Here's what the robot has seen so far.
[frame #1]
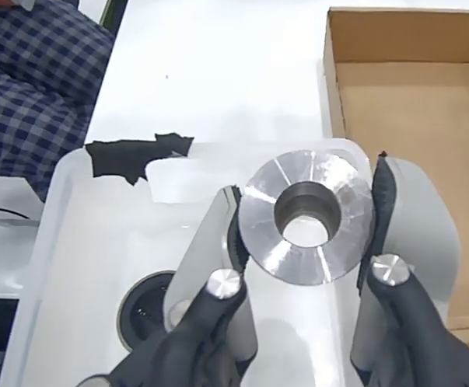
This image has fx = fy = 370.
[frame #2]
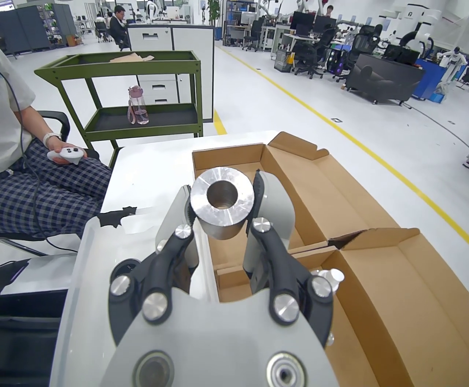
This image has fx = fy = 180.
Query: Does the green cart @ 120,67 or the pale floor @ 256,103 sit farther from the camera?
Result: The pale floor.
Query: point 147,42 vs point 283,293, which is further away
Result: Point 147,42.
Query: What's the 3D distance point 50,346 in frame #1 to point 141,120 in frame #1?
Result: 8.6 inches.
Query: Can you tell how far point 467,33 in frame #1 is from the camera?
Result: 14.4 inches.
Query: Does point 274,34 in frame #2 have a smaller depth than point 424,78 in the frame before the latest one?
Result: No.
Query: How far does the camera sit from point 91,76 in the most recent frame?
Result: 29.6 inches.
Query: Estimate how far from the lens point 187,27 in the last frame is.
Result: 58.0 inches.
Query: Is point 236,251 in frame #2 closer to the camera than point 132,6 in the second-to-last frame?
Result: Yes.
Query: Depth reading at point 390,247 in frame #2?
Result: 13.8 inches.
